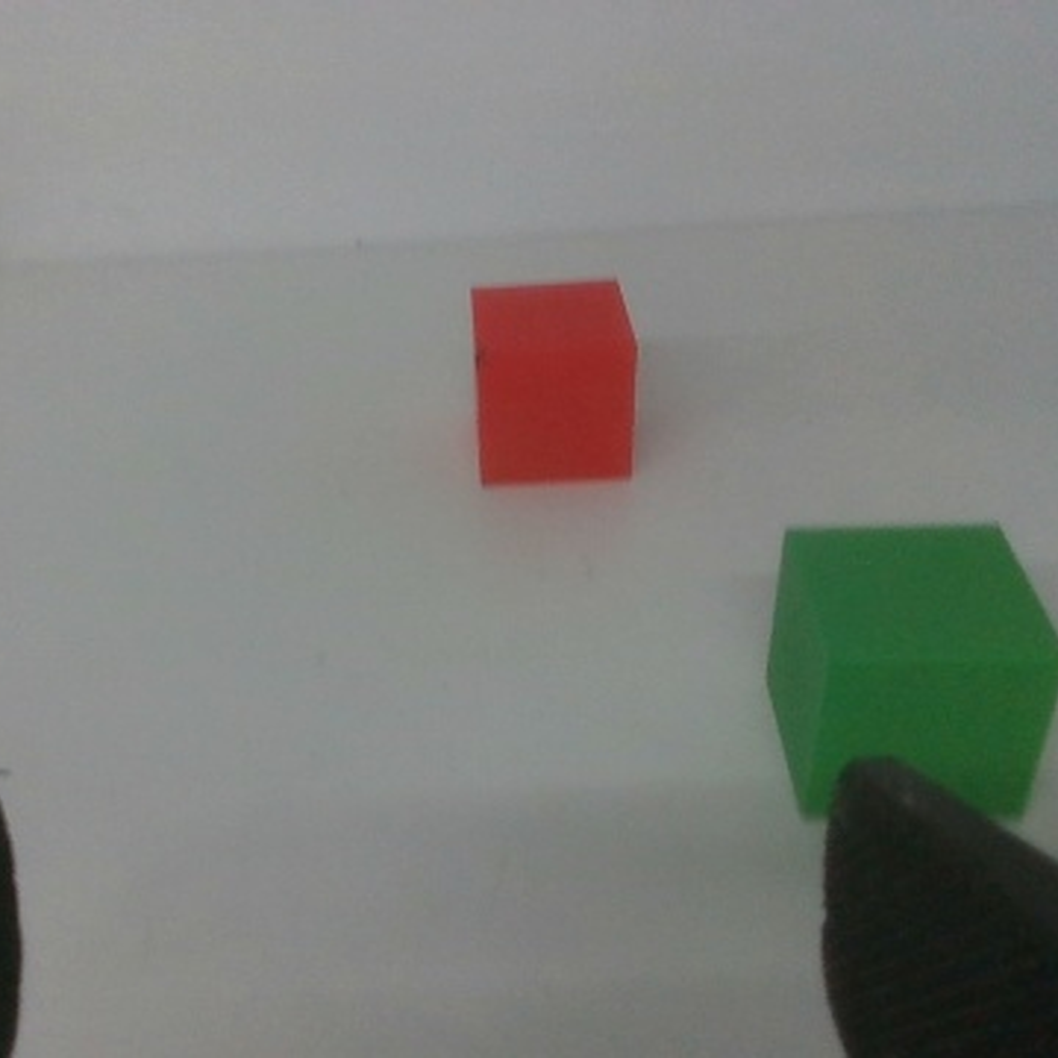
**Question:** Which of the green cube at pixel (x=918, y=662) or the red cube at pixel (x=553, y=374) would a right-to-left scan of the image pass over first? Return JSON.
**Answer:** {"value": "the green cube"}

**Question:** If the image's left-right axis were reversed, which side of the red cube at pixel (x=553, y=374) would the green cube at pixel (x=918, y=662) be on: right or left? Return JSON.
**Answer:** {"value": "left"}

